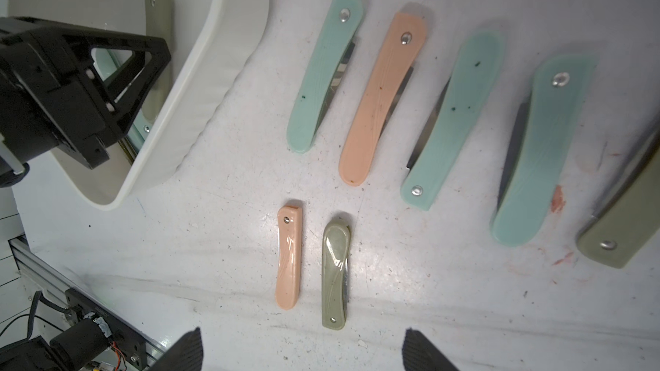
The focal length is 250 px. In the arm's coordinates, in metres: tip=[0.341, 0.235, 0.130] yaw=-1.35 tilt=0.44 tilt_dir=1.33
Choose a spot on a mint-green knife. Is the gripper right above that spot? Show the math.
Mint-green knife: at (334, 46)
Spot straight below the gripper: (359, 235)
Error right in the image ≈ -0.020 m
Error up in the image ≈ 0.123 m
Image right, in the arm's axes = (cos(yaw), sin(yaw)) = (cos(-1.35), sin(-1.35)) = (0.219, -0.976)
Image up, in the arm's axes = (-sin(yaw), cos(yaw)) = (0.976, 0.219)
Move = error right × image right + error up × image up = -0.020 × (0.219, -0.976) + 0.123 × (0.976, 0.219) = (0.116, 0.046) m
Goal = tip + move = (0.341, 0.235) + (0.116, 0.046) = (0.457, 0.281) m
Distance to move = √(0.116² + 0.046²) = 0.125 m
Lined up (within 0.02 m)? 0.125 ≥ 0.02, so no
